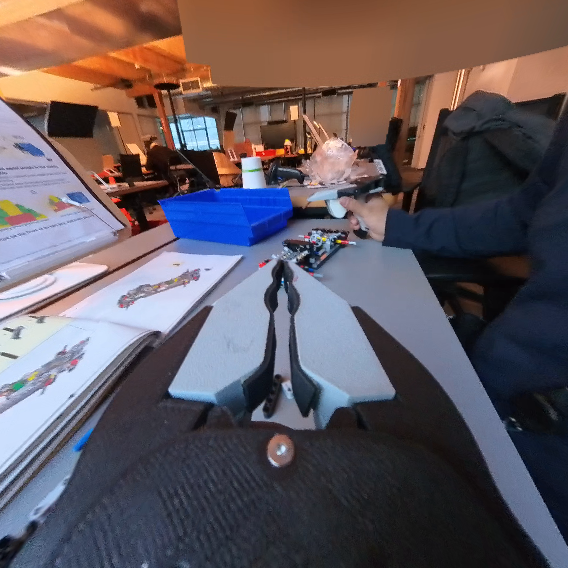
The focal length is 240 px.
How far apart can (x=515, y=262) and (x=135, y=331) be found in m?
0.583

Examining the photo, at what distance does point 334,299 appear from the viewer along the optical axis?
0.326 ft

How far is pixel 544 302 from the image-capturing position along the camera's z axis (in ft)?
0.669

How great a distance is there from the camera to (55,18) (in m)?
3.623

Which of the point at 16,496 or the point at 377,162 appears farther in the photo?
the point at 377,162

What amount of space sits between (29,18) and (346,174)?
609.7 cm

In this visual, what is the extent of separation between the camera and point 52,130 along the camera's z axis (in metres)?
1.398

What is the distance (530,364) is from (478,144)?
114.9 centimetres

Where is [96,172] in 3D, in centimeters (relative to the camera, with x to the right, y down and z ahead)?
(-137.6, -81.4, 174.7)

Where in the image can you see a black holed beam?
(272, 395)

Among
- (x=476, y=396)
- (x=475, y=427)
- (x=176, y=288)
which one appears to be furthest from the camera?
(x=176, y=288)

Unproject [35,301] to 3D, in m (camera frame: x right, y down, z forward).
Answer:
(-0.409, 0.028, 0.392)

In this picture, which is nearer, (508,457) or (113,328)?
(508,457)

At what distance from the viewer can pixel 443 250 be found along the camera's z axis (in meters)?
0.422

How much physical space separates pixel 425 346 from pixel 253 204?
2.023 ft

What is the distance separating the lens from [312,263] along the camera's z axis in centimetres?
43.7

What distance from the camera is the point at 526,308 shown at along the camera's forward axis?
22.0cm

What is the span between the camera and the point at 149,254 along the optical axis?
0.583 meters
